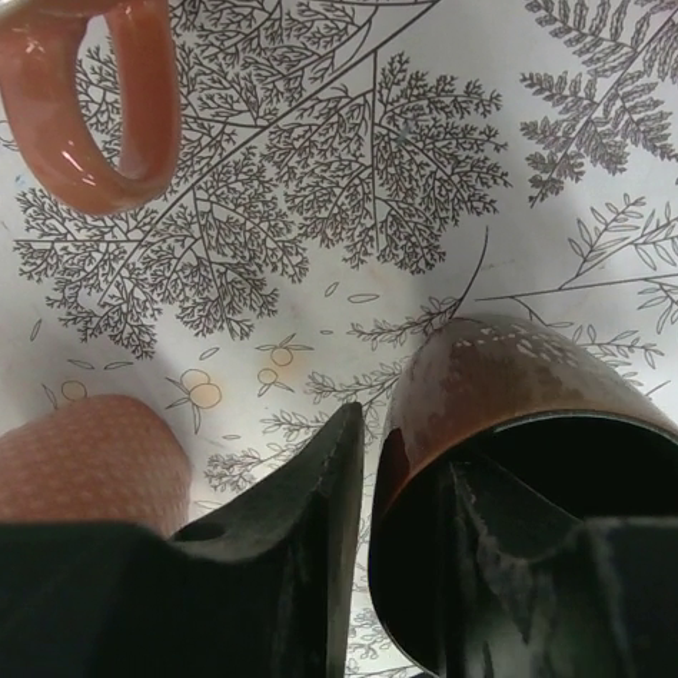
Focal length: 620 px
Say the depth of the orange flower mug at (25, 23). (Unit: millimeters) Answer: The orange flower mug at (25, 23) sits about 86 mm away.
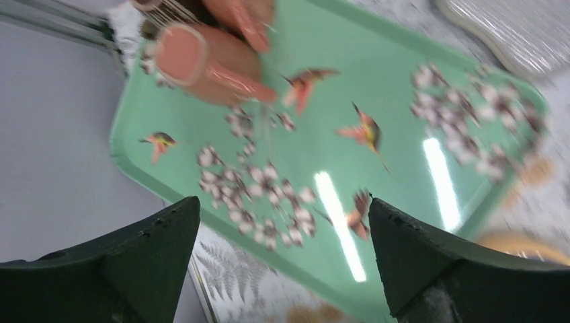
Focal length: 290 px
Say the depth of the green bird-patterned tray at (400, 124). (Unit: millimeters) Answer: The green bird-patterned tray sits about 315 mm away.
